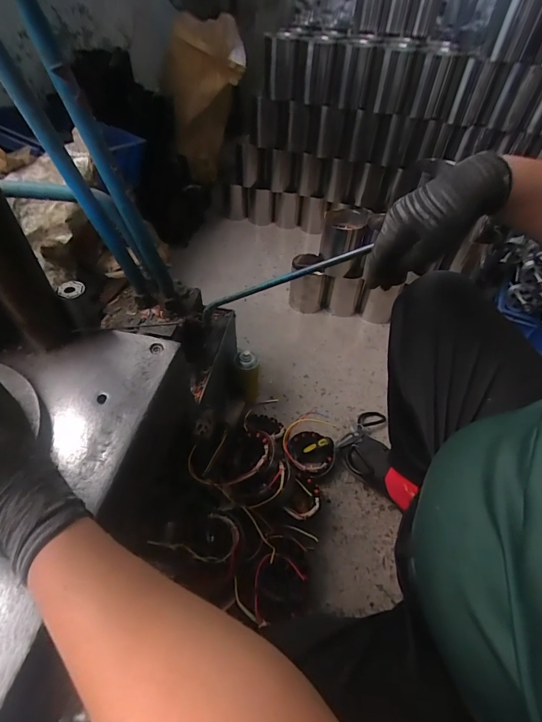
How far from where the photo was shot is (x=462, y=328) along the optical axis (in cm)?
52.8

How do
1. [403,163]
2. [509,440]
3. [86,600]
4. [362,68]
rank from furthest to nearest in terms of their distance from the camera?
[403,163] > [362,68] > [509,440] > [86,600]

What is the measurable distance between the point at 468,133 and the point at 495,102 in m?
0.097

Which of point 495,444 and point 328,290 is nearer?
point 495,444

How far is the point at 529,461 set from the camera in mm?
311

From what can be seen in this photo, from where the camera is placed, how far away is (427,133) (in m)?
1.230

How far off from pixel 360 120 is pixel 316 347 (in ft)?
2.671

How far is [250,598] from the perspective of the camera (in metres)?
0.604

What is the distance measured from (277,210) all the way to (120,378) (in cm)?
133.3

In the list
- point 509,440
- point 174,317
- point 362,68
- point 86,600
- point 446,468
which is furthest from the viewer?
point 362,68

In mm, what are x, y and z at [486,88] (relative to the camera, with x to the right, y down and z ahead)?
(652, -825, 1096)

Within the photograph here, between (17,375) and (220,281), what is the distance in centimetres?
103.2

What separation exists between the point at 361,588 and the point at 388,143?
134.9 centimetres

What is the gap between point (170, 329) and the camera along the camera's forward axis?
66.2cm

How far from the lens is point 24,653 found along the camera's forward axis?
300mm

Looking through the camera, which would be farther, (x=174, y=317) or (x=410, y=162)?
(x=410, y=162)

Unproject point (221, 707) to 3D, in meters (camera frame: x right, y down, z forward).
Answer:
(-0.027, 0.188, 0.197)

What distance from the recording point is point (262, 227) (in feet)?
5.405

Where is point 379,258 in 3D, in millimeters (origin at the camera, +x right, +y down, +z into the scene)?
(127, -121, 426)

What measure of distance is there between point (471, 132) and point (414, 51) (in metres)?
0.304

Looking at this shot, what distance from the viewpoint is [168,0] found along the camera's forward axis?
157.1cm

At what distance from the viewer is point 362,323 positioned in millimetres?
1218

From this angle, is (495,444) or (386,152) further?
(386,152)
